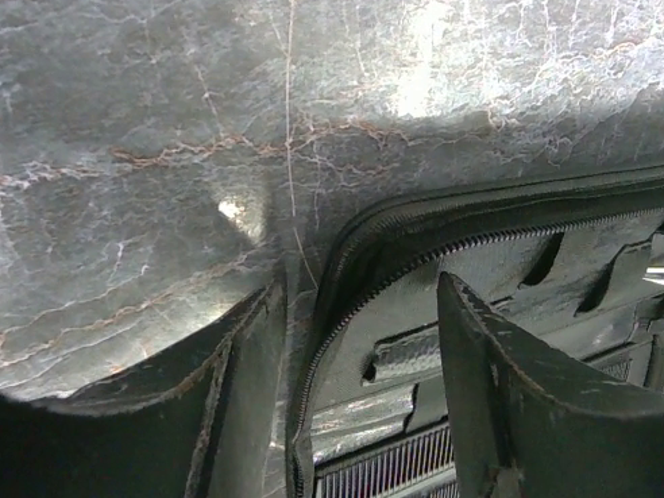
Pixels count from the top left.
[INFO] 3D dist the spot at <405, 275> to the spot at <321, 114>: 53 millimetres
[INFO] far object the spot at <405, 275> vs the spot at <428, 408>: The spot at <428, 408>
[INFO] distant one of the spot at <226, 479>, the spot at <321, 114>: The spot at <321, 114>
